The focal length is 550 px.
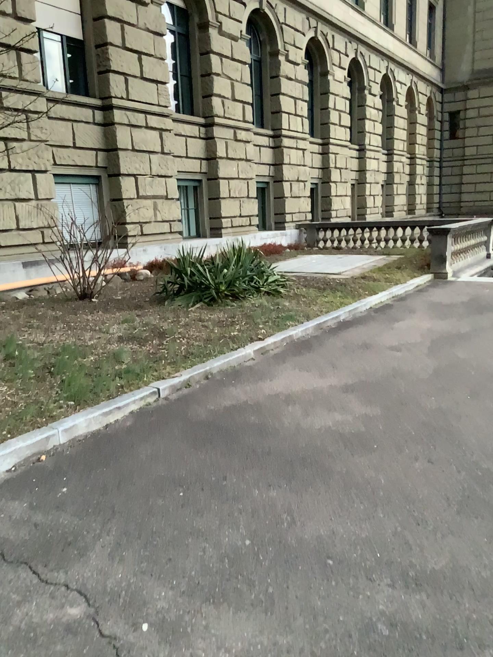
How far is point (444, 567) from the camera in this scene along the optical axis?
2.38 m

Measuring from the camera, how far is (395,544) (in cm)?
254

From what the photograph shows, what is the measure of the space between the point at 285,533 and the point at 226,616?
0.60 meters

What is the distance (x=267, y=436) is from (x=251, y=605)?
160cm

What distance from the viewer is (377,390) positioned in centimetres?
454

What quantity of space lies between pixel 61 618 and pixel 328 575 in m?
1.09

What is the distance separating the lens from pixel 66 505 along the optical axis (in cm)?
289

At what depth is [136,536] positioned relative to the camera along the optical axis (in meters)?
2.62

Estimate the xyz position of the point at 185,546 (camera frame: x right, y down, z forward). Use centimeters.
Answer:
(-28, 105, 254)

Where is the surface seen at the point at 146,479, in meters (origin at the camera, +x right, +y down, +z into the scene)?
(-0.57, 0.92, 3.15)

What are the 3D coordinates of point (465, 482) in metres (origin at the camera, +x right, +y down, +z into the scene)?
(1.24, 0.91, 3.08)

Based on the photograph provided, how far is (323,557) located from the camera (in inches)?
96.7

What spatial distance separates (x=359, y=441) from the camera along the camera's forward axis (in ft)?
11.9

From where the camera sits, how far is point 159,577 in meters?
2.33

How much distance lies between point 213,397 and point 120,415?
767 millimetres

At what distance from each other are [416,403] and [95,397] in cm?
251

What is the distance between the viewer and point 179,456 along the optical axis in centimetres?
344
